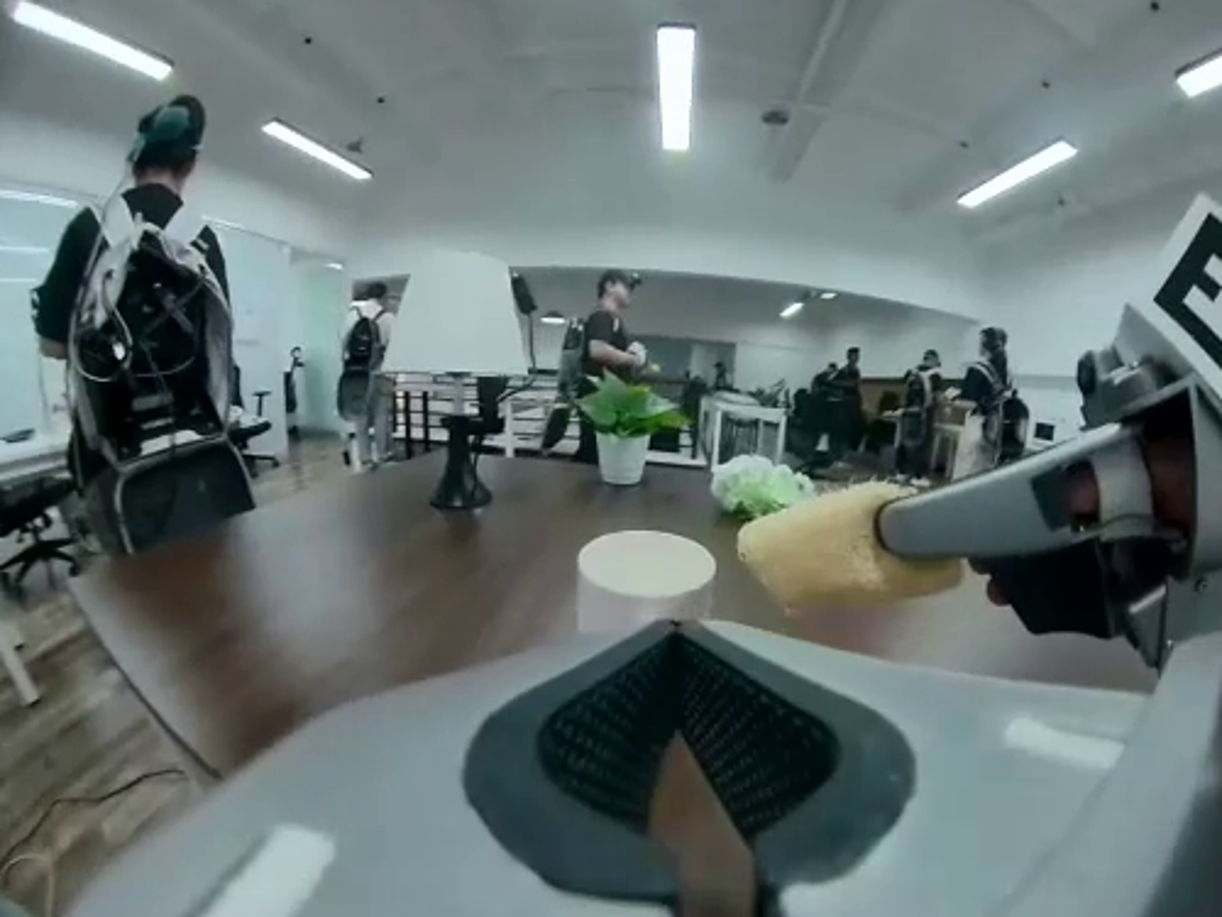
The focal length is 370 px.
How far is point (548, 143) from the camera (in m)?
3.023
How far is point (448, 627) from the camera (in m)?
0.245
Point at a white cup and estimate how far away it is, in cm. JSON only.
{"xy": [634, 575], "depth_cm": 19.0}
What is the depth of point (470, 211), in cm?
332.3
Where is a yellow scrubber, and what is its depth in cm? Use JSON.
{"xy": [815, 553], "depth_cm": 16.2}
